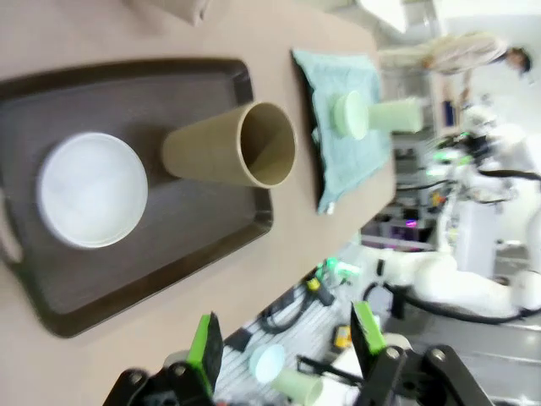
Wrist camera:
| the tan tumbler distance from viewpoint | 0.29 m |
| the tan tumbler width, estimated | 0.08 m |
